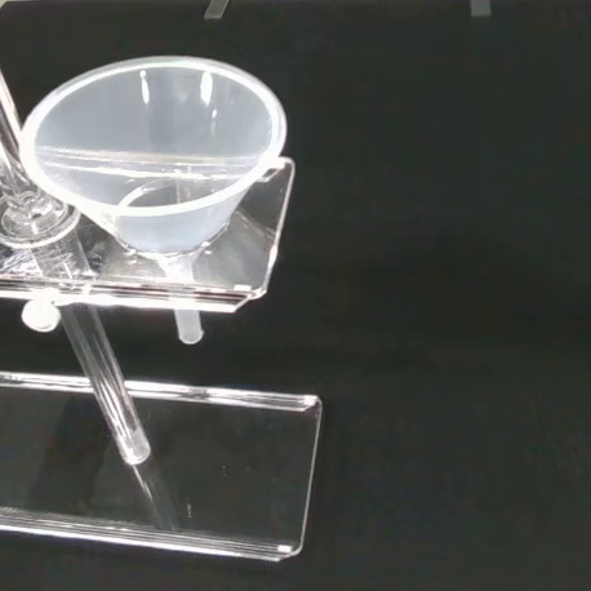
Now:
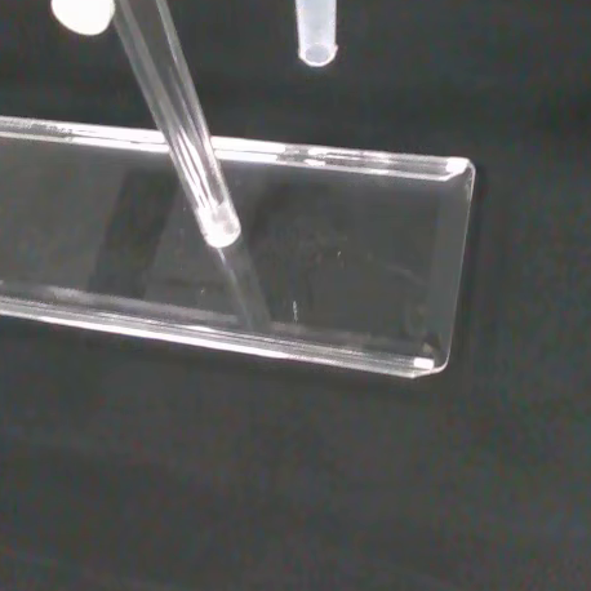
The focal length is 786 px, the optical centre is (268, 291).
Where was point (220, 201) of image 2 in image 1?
[133, 430]
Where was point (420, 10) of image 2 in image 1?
[286, 288]
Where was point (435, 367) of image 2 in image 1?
[292, 551]
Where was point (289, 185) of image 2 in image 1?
[189, 415]
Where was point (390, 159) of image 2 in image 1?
[263, 396]
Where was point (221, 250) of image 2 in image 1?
[135, 467]
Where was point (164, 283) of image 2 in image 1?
[90, 494]
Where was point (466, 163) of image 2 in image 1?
[316, 399]
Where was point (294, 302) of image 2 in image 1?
[189, 505]
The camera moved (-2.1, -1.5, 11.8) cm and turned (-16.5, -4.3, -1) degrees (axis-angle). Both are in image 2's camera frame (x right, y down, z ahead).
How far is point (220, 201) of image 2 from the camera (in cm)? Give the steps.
Match in image 1: (133, 430)
Lens distortion: small
With the camera's turn undone = (133, 430) rotated by (16.5, 4.3, 1) degrees = (194, 200)
Shift in x = 194 − 220 = -26 px
Pixels from centre = 194 − 268 = -74 px
Depth = (focal length × move right − pixels from centre × move ahead) ÷ shift = (786 × (-2.1) − (-74) × 11.8) ÷ (-26) = (-1650.6 − (-873.2)) ÷ (-26) = -777.4 ÷ (-26) = 29.9 cm
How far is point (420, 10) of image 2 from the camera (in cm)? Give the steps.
Match in image 1: (286, 288)
Lens distortion: small
With the camera's turn undone = (286, 288) rotated by (16.5, 4.3, 1) degrees = (350, 55)
Shift in x = 350 − 420 = -70 px
Pixels from centre = 350 − 268 = 82 px
Depth = (focal length × move right − pixels from centre × move ahead) ÷ shift = (786 × (-2.1) − 82 × 11.8) ÷ (-70) = (-1650.6 − 967.6) ÷ (-70) = -2618.2 ÷ (-70) = 37.4 cm
